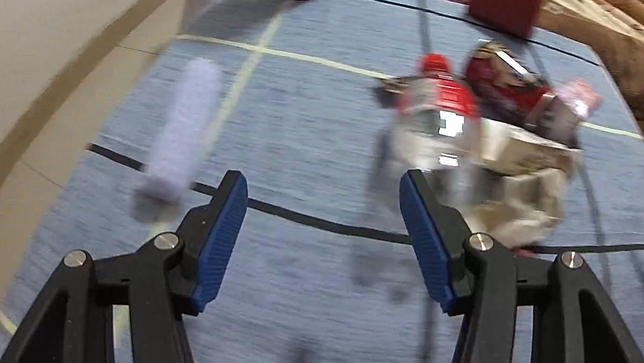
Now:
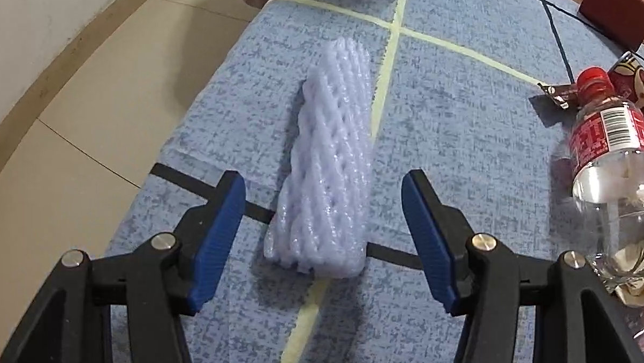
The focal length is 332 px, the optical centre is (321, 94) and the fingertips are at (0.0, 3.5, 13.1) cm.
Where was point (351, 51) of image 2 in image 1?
[205, 68]
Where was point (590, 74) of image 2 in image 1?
[426, 61]
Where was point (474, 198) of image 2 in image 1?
[289, 159]
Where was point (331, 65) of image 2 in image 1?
[182, 75]
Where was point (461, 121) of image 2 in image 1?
[292, 108]
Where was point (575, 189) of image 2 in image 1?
[395, 153]
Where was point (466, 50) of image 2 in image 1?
[314, 58]
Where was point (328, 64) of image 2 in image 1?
[181, 75]
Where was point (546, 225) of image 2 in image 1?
[365, 183]
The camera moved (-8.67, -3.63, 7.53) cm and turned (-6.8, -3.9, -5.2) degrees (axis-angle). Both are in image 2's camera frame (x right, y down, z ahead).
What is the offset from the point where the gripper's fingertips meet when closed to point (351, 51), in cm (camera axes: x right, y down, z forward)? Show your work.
Match in image 1: (205, 68)
Lens distortion: too large to triangulate
Depth by eye ≈ 16.3 cm
Right of the camera = (x - centre x) · depth / focal length = (351 - 321) · 16.3 / 332 = 1.5 cm
Down from the camera = (y - centre y) · depth / focal length = (51 - 94) · 16.3 / 332 = -2.1 cm
Offset = (right, down, depth) - fingertips = (1.5, -2.1, 16.3) - (0.0, 3.5, 13.1) = (1.5, -5.6, 3.2) cm
Would the fingertips close on that exact spot? no
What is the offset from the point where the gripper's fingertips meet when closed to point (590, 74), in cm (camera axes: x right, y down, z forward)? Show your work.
Match in image 1: (426, 61)
Lens distortion: too large to triangulate
Depth by eye ≈ 17.9 cm
Right of the camera ≈ 19.3 cm
Down from the camera ≈ -1.4 cm
Offset = (right, down, depth) - fingertips = (19.3, -1.4, 17.9) - (0.0, 3.5, 13.1) = (19.3, -4.9, 4.8) cm
Would the fingertips close on that exact spot? no
